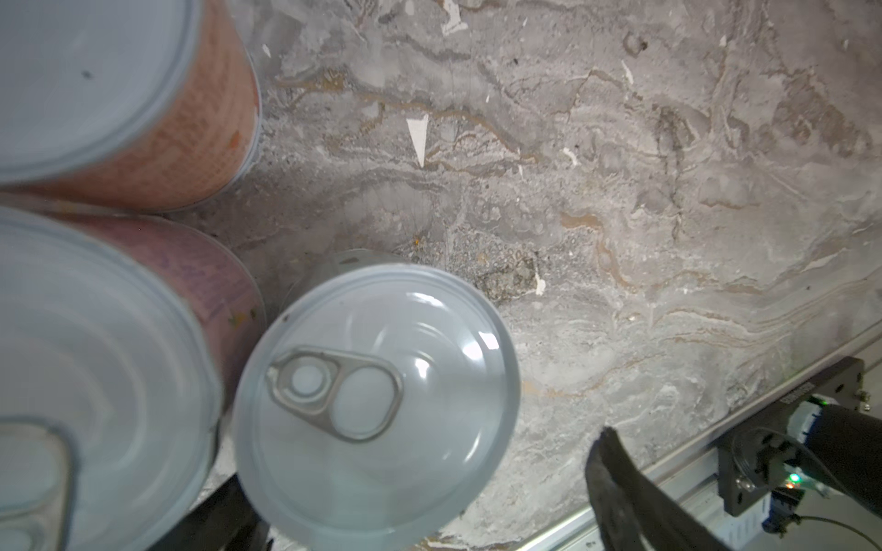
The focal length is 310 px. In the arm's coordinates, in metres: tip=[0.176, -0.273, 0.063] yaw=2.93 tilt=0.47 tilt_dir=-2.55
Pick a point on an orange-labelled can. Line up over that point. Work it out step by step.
Orange-labelled can: at (95, 81)
Spot straight below the gripper: (429, 463)
Error right in the picture: about -0.065 m
Error up in the picture: about 0.089 m
Picture right, in the arm's axes = (cos(yaw), sin(yaw)) = (cos(2.93), sin(2.93)) = (-0.978, 0.210)
Picture up, in the arm's axes = (-sin(yaw), cos(yaw)) = (-0.210, -0.978)
Move = error right * picture right + error up * picture up = -0.065 * (-0.978, 0.210) + 0.089 * (-0.210, -0.978) = (0.045, -0.101) m
Goal = tip + move = (0.176, -0.273) + (0.045, -0.101) = (0.221, -0.374) m
Length of the move = sqrt(0.045^2 + (-0.101)^2) = 0.111 m
Lined up before moving (within 0.02 m)? 0.111 >= 0.02, so no
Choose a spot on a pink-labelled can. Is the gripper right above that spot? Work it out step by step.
Pink-labelled can: at (95, 357)
Spot straight below the gripper: (429, 463)
Error right in the picture: about -0.070 m
Error up in the picture: about 0.042 m
Picture right, in the arm's axes = (cos(yaw), sin(yaw)) = (cos(2.93), sin(2.93)) = (-0.978, 0.210)
Picture up, in the arm's axes = (-sin(yaw), cos(yaw)) = (-0.210, -0.978)
Move = error right * picture right + error up * picture up = -0.070 * (-0.978, 0.210) + 0.042 * (-0.210, -0.978) = (0.060, -0.056) m
Goal = tip + move = (0.176, -0.273) + (0.060, -0.056) = (0.236, -0.329) m
Length of the move = sqrt(0.060^2 + (-0.056)^2) = 0.082 m
Lined up (within 0.02 m)? 0.082 >= 0.02, so no
